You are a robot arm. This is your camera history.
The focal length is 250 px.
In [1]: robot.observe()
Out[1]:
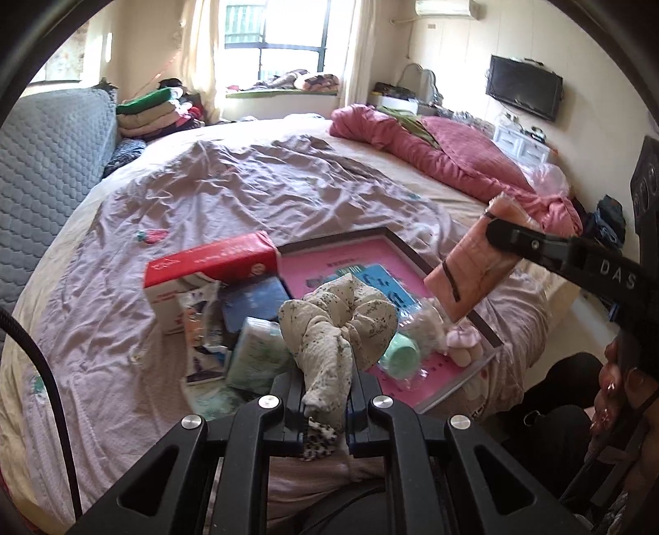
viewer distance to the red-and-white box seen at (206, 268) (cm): 27.8
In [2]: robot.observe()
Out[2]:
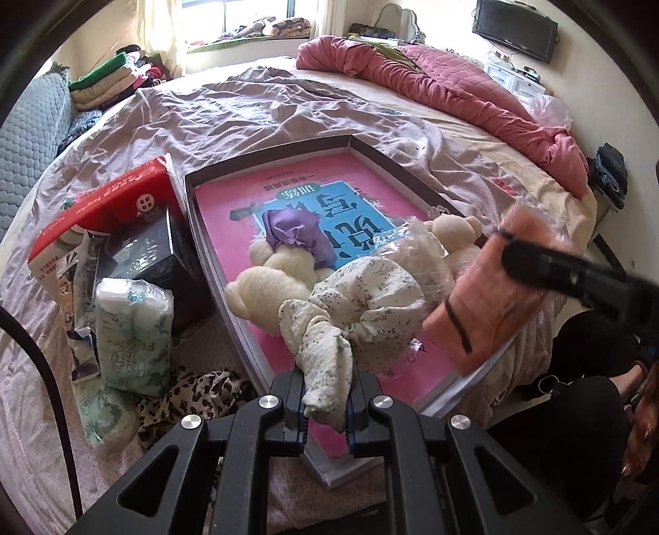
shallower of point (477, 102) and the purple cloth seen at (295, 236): purple cloth seen at (295, 236)
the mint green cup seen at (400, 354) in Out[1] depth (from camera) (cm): 26.1
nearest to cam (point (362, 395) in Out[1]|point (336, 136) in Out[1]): point (362, 395) in Out[1]
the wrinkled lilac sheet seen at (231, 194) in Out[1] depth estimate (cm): 57.0
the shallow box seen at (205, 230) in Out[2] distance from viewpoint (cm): 21.9
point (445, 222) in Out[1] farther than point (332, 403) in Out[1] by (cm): 46.6
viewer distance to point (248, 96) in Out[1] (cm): 214.8
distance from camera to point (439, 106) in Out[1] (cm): 216.5
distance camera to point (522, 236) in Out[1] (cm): 11.6
